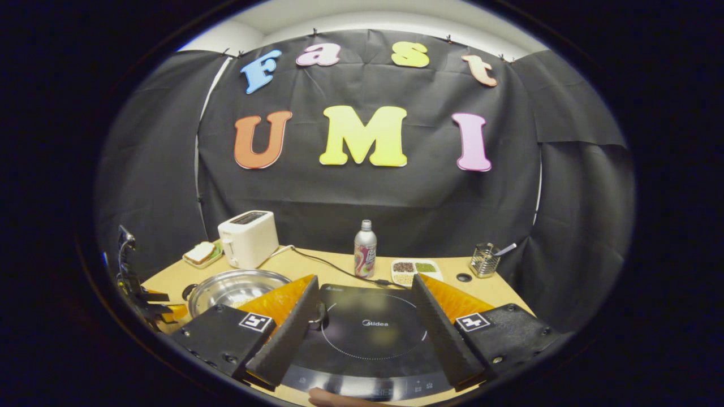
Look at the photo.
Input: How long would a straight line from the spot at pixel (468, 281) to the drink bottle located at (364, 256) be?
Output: 13.8 inches
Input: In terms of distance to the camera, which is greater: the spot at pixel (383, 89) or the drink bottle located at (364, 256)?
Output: the spot at pixel (383, 89)
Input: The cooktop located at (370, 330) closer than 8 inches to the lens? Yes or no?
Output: no
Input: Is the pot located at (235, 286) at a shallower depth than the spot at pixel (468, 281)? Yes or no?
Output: yes
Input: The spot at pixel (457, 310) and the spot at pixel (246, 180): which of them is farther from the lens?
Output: the spot at pixel (246, 180)
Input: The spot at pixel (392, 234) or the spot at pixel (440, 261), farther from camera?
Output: the spot at pixel (392, 234)
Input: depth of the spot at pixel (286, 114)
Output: 27.0 inches
